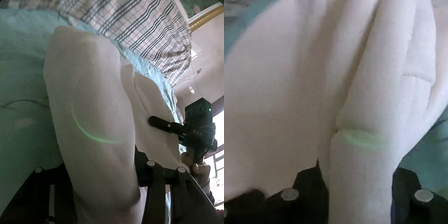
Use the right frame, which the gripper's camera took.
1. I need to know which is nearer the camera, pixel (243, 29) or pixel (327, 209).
Pixel (327, 209).
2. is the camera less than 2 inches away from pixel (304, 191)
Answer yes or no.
No.
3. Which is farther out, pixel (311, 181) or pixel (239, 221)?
Pixel (311, 181).
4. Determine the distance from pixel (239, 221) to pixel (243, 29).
~18.7 inches.
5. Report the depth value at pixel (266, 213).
~3.1 inches.
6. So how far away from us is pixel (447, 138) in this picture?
~5.2 inches.
